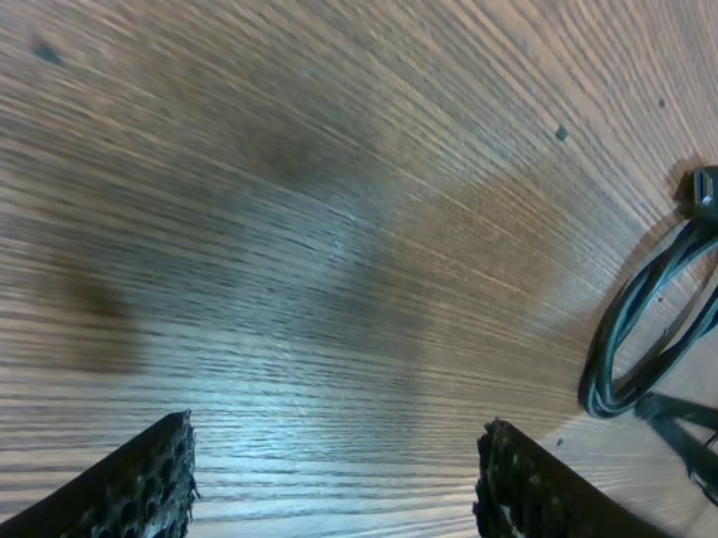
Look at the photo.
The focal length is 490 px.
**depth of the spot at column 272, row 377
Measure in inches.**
4.8

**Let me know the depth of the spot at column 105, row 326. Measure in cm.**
9.1

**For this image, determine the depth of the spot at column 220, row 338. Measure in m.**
0.108

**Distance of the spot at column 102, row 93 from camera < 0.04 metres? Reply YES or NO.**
NO

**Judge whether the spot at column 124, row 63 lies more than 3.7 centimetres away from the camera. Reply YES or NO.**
YES

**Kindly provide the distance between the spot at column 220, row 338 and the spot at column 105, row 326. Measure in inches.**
1.0

